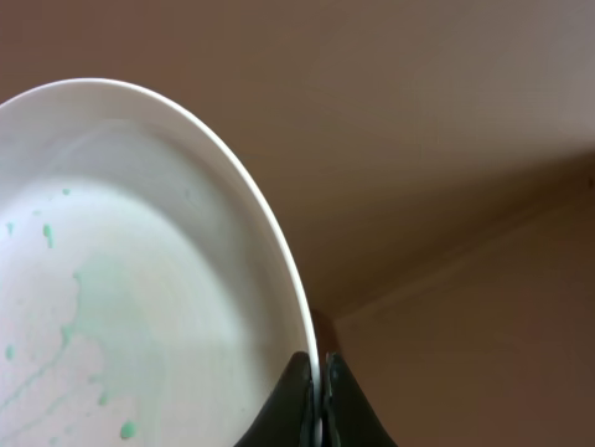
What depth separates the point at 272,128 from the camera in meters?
0.545

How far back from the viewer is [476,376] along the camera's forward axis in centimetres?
76.3

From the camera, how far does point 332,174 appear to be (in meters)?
0.632

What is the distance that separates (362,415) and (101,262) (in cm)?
12.7

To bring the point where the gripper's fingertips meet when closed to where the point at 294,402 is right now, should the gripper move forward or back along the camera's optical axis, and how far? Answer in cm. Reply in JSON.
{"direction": "back", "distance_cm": 2.7}

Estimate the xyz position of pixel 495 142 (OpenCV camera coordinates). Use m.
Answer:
(0.328, -0.135, 0.650)

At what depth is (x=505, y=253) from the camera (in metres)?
0.827

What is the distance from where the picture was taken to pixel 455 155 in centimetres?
65.6

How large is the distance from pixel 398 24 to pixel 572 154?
470 mm

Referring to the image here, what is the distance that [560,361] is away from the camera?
27.45 inches

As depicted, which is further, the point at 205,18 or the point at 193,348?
the point at 205,18

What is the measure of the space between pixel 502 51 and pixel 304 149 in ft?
0.977

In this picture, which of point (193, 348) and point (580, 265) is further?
point (580, 265)

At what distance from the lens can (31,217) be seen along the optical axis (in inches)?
6.54

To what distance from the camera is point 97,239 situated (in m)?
0.157

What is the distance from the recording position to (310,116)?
1.779 feet

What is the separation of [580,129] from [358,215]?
41.2cm

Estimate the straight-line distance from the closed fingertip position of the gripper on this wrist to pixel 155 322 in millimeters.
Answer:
77

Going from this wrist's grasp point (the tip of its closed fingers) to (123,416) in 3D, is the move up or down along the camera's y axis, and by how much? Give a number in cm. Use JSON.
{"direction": "down", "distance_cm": 3.4}

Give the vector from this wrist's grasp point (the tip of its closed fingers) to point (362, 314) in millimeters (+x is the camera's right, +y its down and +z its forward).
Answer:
(151, 181, 853)

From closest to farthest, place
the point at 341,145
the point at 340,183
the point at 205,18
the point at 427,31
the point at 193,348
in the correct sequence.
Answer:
the point at 193,348, the point at 205,18, the point at 427,31, the point at 341,145, the point at 340,183

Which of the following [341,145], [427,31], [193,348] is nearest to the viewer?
[193,348]

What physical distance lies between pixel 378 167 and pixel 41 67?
1.494 feet

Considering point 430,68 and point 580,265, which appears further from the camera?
point 580,265

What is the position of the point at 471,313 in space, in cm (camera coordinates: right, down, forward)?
(36.4, 18.7, 82.1)

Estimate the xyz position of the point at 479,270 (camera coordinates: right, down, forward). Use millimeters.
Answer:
(391, 100, 846)

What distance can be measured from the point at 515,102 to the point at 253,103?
39.7 cm
